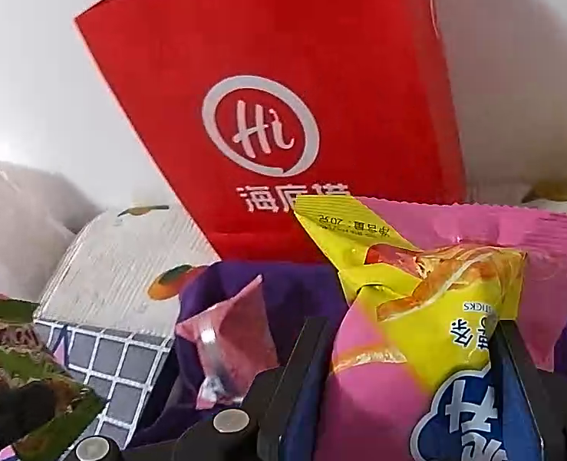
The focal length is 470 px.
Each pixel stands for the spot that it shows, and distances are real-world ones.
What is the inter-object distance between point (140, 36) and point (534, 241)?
268 mm

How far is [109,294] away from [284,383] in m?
0.466

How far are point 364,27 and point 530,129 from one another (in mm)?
224

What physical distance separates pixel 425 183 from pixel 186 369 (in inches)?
9.16

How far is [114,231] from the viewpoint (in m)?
0.594

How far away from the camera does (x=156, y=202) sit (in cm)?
60.3

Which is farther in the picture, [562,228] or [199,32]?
[199,32]

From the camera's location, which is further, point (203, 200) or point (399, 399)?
point (203, 200)

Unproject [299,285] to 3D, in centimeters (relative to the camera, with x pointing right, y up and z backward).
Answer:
(1.2, -4.4, -37.5)

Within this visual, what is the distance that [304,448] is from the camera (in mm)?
87

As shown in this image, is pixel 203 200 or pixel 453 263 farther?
pixel 203 200

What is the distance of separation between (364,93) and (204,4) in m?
0.111

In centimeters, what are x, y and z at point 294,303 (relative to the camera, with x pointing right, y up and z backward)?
(0.8, -5.8, -37.7)

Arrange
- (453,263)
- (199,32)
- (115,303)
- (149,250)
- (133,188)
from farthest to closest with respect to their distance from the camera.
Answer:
(133,188) → (149,250) → (115,303) → (199,32) → (453,263)

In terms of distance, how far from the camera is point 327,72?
262mm

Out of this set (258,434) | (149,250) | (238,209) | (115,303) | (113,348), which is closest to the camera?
(258,434)

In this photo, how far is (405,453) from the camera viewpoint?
0.090m

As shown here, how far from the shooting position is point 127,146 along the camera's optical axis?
54.7cm

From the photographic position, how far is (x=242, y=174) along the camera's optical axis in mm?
353

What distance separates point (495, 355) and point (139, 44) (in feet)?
0.941

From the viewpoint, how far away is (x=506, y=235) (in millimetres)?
128

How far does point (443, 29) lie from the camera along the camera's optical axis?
1.105 feet

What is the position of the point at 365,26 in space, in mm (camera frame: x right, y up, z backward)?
(40, 109, -234)
